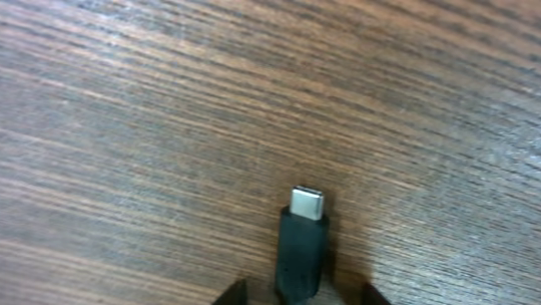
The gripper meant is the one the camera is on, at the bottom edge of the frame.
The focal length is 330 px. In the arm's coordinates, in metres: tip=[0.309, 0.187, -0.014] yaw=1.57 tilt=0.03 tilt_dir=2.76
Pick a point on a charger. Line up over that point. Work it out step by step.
Charger: pixel (303, 255)
Where the gripper would land: (301, 299)
Offset right in the image ≈ 0.000 m
Offset up in the image ≈ 0.020 m
Image right, in the arm's axes = (cos(yaw), sin(yaw)) = (cos(1.57), sin(1.57)) = (0.001, 1.000)
Image up, in the arm's axes = (-sin(yaw), cos(yaw)) = (-1.000, 0.001)
Move = offset right × image right + offset up × image up = 0.000 × (0.001, 1.000) + 0.020 × (-1.000, 0.001) = (-0.020, 0.000) m
Target = tip + move = (0.309, 0.187) + (-0.020, 0.000) = (0.289, 0.187) m
Length of the move = √((-0.020)² + 0.000²) = 0.02000 m
Lined up already (within 0.02 m)? 0.02000 ≥ 0.02, so no
